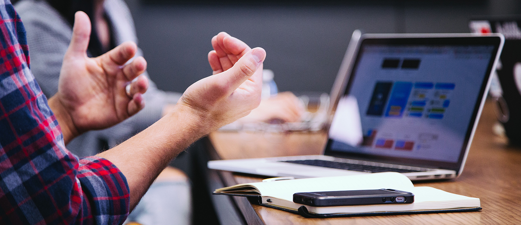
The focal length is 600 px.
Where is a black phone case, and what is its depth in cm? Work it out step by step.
Location: (352, 197)
Edge pixels: (293, 199), (413, 196)
Span in the image = sqrt((413 - 293)**2 + (199 - 196)**2) = 120 px
Physical span ~ 10.8 cm
Depth = focal length * physical span / span in the image = 600 * 10.8 / 120 = 54.0 cm
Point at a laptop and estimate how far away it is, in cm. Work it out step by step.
Location: (397, 108)
Edge pixels: (210, 167), (502, 48)
Span in the image = sqrt((502 - 210)**2 + (167 - 48)**2) = 315 px
Physical span ~ 41.3 cm
Depth = focal length * physical span / span in the image = 600 * 41.3 / 315 = 78.7 cm
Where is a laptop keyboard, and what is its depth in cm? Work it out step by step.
Location: (348, 166)
Edge pixels: (280, 161), (422, 171)
Span in the image = sqrt((422 - 280)**2 + (171 - 161)**2) = 142 px
Physical span ~ 17.9 cm
Depth = focal length * physical span / span in the image = 600 * 17.9 / 142 = 75.6 cm
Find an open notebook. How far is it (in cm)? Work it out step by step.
Location: (353, 183)
Edge pixels: (215, 191), (478, 199)
Span in the image = sqrt((478 - 215)**2 + (199 - 191)**2) = 263 px
Physical span ~ 25.2 cm
Depth = focal length * physical span / span in the image = 600 * 25.2 / 263 = 57.5 cm
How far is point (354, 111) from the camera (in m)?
0.861
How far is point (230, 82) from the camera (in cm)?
60.7
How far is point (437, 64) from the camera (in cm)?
78.5
